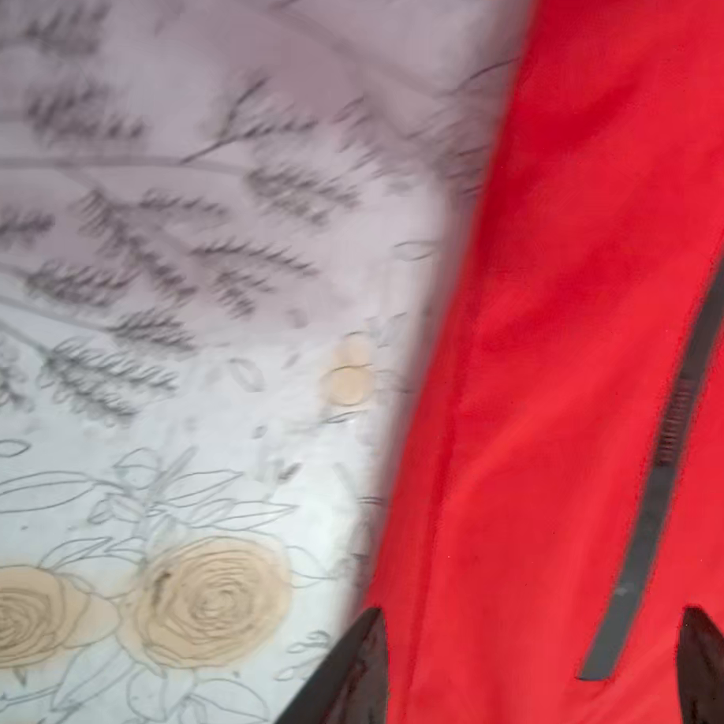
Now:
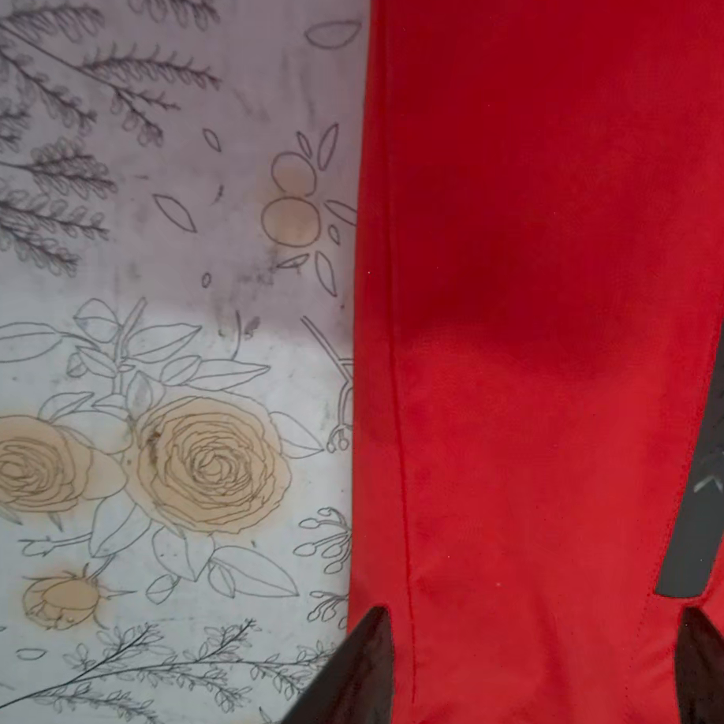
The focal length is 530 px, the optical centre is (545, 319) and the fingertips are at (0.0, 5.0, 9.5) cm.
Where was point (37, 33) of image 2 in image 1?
[161, 221]
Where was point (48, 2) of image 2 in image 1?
[180, 198]
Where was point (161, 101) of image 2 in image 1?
[260, 285]
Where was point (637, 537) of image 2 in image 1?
[570, 635]
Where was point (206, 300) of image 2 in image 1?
[254, 449]
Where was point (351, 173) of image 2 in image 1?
[407, 353]
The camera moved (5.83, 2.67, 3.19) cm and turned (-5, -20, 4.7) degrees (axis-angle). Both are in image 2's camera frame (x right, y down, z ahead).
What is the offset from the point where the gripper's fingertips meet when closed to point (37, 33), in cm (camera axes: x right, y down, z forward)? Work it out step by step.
Match in image 1: (161, 221)
Lens distortion: small
With the camera's turn undone = (161, 221) rotated by (5, 20, -4.7) degrees = (383, 212)
Disparity in x = 383 - 37 = 346 px
Pixels from centre = 383 - 545 = -162 px
Depth = (focal length * move right - pixels from centre * move ahead) / disparity = (530 * 5.83 - (-162) * 3.19) / 346 = (3089.9 - (-516.78)) / 346 = 3606.68 / 346 = 10.4 cm
Right of the camera: about -10.0 cm
Down from the camera: about -5.3 cm
Offset = (right, down, depth) - fingertips = (-10.0, -5.3, 10.4) - (0.0, 5.0, 9.5) = (-10.0, -10.3, 0.9) cm
Is that point where the fingertips would close? no
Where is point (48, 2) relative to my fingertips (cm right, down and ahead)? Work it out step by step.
Match in image 1: (180, 198)
Lens distortion: small
With the camera's turn undone = (180, 198) rotated by (5, 20, -4.7) degrees = (394, 190)
Disparity in x = 394 - 48 = 346 px
Pixels from centre = 394 - 545 = -151 px
Depth = (focal length * move right - pixels from centre * move ahead) / disparity = (530 * 5.83 - (-151) * 3.19) / 346 = (3089.9 - (-481.69)) / 346 = 3571.59 / 346 = 10.3 cm
Right of the camera: about -9.7 cm
Down from the camera: about -5.8 cm
Offset = (right, down, depth) - fingertips = (-9.7, -5.8, 10.3) - (0.0, 5.0, 9.5) = (-9.7, -10.8, 0.8) cm
Is that point where the fingertips would close? no
